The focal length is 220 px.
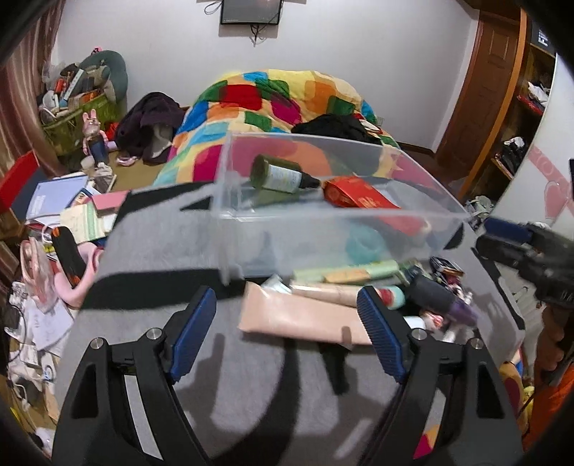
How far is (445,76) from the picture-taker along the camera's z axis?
53.06 inches

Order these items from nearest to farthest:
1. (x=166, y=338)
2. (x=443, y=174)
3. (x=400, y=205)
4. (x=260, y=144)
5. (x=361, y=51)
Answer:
(x=166, y=338)
(x=260, y=144)
(x=400, y=205)
(x=361, y=51)
(x=443, y=174)

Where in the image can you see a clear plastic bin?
[323, 214]

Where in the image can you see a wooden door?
(481, 89)

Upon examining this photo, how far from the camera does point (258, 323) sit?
5.31 inches

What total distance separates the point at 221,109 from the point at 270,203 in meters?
0.58

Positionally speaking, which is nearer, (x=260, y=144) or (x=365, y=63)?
(x=260, y=144)

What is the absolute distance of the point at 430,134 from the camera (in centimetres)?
193.7

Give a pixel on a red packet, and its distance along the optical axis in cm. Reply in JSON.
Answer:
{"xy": [358, 197], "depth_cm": 25.5}

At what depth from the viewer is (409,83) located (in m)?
1.46

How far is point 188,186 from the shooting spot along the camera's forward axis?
0.916ft

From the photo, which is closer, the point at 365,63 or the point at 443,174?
the point at 365,63

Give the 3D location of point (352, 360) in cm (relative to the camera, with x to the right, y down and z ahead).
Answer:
(4.9, 9.7, 14.0)

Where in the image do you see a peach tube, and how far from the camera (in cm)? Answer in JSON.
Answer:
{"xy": [305, 318], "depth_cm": 14.0}

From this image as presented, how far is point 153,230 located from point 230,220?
0.13 m

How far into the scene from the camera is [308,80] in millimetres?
750

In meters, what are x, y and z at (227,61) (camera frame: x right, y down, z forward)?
(-0.434, -1.238, 1.215)

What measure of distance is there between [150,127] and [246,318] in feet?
2.93

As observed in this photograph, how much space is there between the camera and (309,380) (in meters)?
0.13

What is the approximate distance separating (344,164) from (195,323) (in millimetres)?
282

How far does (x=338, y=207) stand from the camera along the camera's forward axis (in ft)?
0.91

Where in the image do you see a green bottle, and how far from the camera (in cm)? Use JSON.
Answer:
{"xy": [280, 177], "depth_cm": 24.6}

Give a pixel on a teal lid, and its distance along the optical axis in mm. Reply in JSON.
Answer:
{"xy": [362, 244], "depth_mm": 181}
